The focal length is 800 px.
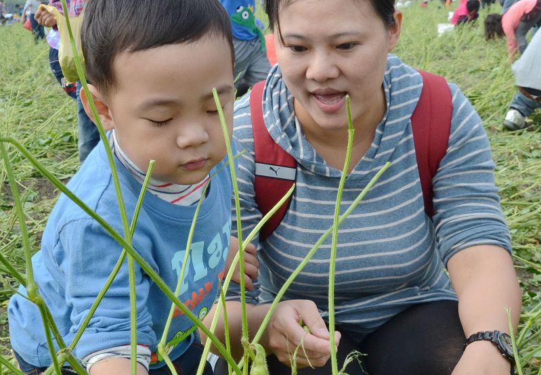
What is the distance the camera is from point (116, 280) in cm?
100

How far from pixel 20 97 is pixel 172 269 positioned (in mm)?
5055

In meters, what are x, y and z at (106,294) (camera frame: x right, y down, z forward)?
(-0.20, 0.13, 0.98)

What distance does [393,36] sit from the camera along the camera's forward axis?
131cm

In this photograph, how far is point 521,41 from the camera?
606 cm

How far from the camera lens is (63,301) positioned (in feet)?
3.57

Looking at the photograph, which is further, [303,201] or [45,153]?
[45,153]

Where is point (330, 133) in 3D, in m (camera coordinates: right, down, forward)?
(0.10, -0.09, 1.31)

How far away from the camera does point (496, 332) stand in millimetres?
1115

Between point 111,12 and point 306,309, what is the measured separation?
0.47 m

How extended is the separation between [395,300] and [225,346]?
33.0 inches

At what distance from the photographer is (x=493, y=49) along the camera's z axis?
778 centimetres

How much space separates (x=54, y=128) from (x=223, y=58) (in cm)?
367

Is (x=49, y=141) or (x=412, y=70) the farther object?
(x=49, y=141)

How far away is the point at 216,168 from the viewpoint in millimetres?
1088

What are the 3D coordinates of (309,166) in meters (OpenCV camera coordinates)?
(0.06, -0.03, 1.30)

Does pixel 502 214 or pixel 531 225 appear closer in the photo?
pixel 502 214

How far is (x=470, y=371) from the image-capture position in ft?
3.44

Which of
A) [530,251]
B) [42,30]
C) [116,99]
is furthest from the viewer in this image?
[42,30]

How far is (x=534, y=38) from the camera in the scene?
168 inches

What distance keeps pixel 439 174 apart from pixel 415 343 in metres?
0.28

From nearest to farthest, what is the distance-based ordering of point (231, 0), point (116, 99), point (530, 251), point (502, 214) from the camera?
point (116, 99)
point (502, 214)
point (530, 251)
point (231, 0)

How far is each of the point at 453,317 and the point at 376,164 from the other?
0.94ft
